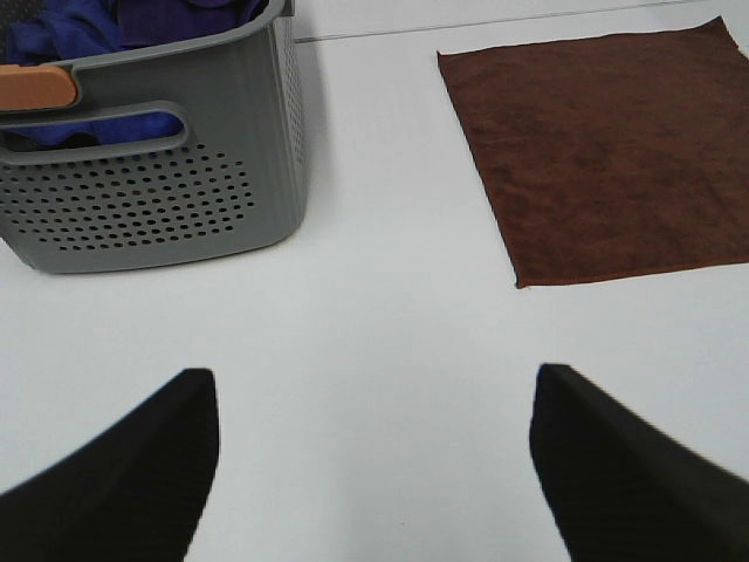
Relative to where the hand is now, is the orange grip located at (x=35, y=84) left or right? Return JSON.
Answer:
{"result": "left"}
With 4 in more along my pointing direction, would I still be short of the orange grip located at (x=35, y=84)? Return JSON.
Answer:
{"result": true}
